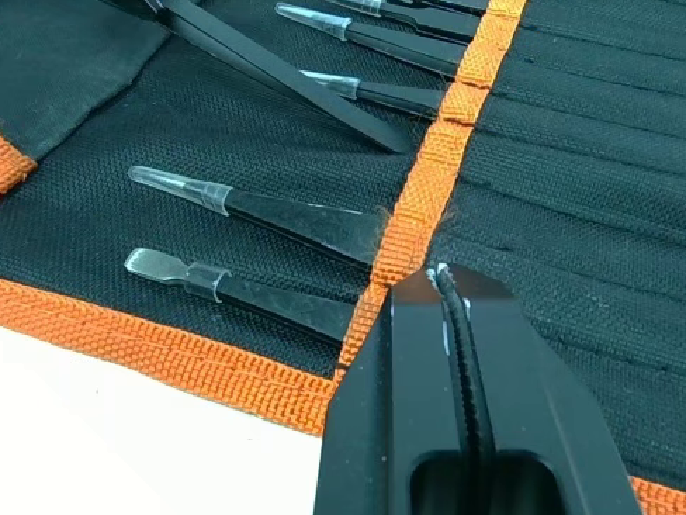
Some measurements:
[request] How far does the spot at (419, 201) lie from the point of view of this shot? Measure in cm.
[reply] 11.5
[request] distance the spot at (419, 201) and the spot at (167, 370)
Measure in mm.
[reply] 59
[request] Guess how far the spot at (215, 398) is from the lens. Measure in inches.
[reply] 4.0
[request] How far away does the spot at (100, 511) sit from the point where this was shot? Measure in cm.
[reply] 9.8
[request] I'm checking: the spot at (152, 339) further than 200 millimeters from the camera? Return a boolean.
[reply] False
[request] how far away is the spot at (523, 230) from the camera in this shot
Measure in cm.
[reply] 11.2
